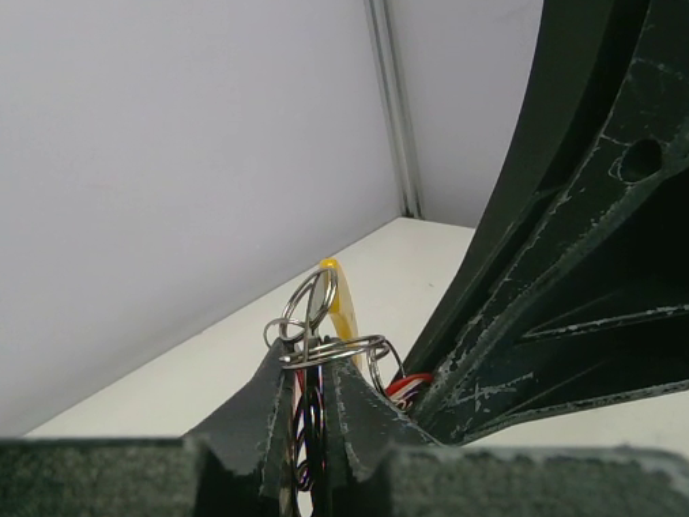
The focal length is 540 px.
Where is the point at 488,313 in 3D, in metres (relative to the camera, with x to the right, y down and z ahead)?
(0.033, 0.013, 0.125)

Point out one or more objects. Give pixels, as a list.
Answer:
- keyring [316, 309]

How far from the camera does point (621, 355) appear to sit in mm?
143

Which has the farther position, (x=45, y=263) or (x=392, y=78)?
(x=392, y=78)

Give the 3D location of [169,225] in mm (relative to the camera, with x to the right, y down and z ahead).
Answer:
(-224, -43, 674)

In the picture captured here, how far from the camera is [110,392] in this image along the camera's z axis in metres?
0.61

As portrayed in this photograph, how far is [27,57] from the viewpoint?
54.1 cm

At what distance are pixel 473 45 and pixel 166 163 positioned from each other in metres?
0.45

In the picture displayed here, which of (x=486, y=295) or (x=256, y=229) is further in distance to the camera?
(x=256, y=229)

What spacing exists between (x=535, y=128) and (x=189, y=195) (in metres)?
0.61

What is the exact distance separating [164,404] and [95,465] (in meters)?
0.59

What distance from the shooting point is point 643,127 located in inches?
4.45

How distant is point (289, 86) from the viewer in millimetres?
760

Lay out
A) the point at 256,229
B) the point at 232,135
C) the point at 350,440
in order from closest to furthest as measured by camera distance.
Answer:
the point at 350,440
the point at 232,135
the point at 256,229

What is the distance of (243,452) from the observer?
0.07 meters

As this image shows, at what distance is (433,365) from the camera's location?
0.13 metres

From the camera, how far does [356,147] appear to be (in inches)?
33.90

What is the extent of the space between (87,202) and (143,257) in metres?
0.10
